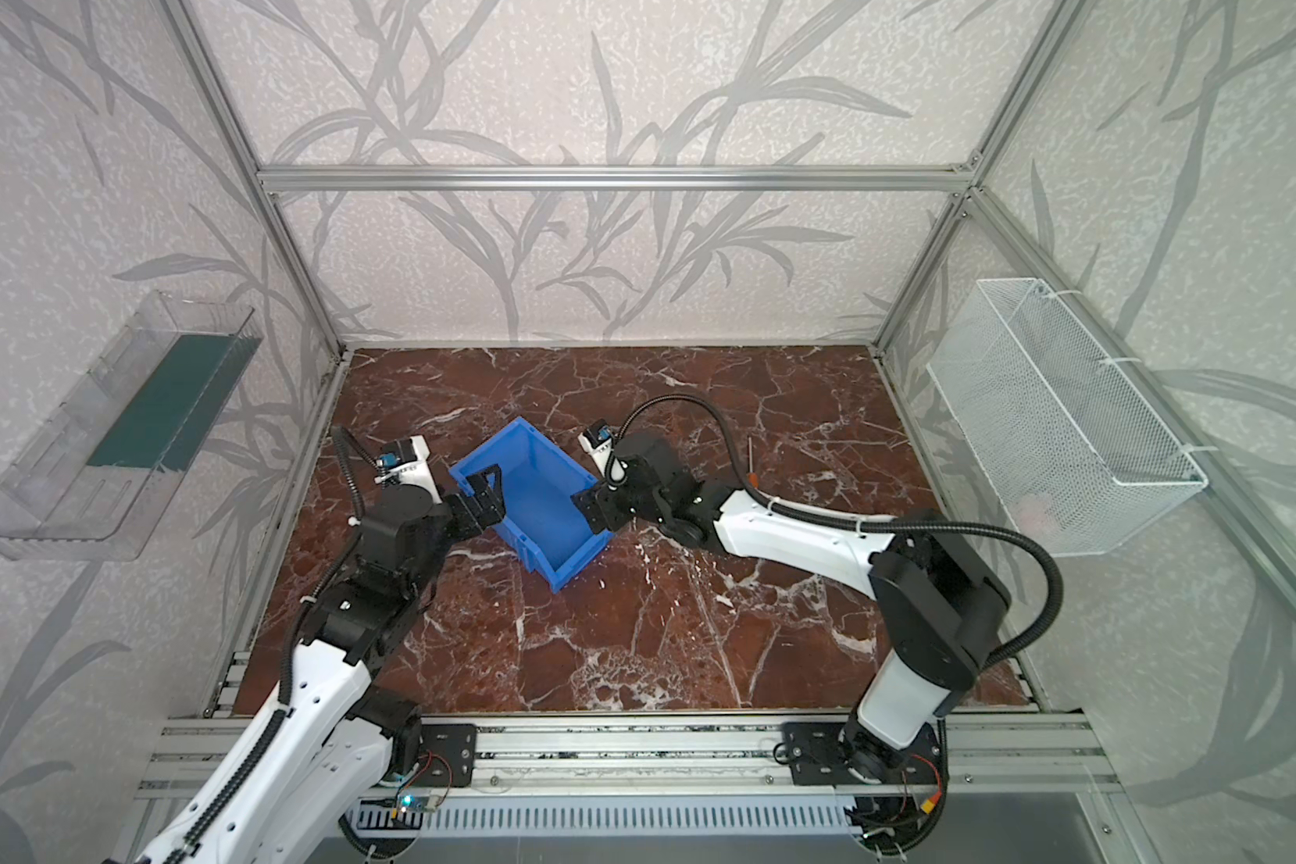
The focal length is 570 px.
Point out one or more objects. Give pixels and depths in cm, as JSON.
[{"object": "aluminium frame horizontal bar", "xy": [919, 178], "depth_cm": 95.6}]
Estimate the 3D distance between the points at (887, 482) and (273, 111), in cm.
119.0
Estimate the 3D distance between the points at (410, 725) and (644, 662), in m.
0.334
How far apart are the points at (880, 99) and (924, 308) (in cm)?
44.3
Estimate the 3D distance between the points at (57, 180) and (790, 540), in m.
0.863
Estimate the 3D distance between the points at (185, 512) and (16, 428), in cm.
28.0
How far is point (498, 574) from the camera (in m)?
0.915
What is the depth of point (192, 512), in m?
0.840
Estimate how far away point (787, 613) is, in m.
0.876
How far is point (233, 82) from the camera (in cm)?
85.7
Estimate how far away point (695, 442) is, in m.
1.081
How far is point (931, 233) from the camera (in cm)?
106.7
